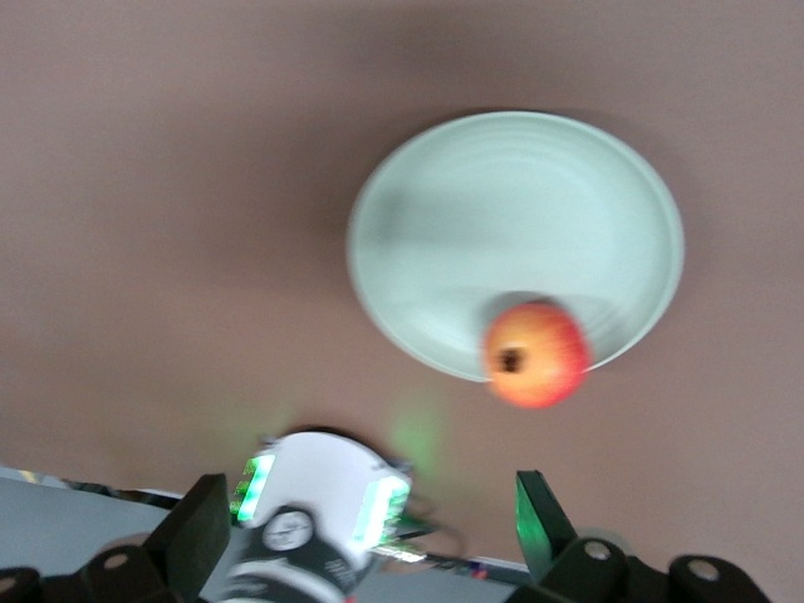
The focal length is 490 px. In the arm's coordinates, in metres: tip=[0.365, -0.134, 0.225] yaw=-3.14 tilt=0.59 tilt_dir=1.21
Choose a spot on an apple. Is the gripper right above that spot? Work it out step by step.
Apple: at (537, 357)
Spot straight below the gripper: (460, 195)
Offset right in the image: about 0.065 m
Offset up in the image: about -0.081 m
Image right, in the arm's axes = (cos(yaw), sin(yaw)) = (cos(-3.14), sin(-3.14)) = (-1.000, -0.002)
Image up, in the arm's axes = (-sin(yaw), cos(yaw)) = (0.002, -1.000)
Move = offset right * image right + offset up * image up = 0.065 * (-1.000, -0.002) + (-0.081) * (0.002, -1.000) = (-0.065, 0.081) m
Goal = tip + move = (0.365, -0.134) + (-0.065, 0.081) = (0.300, -0.053) m
Distance to move = sqrt((-0.065)^2 + 0.081^2) = 0.104 m
Lined up (within 0.02 m)? 0.104 >= 0.02, so no
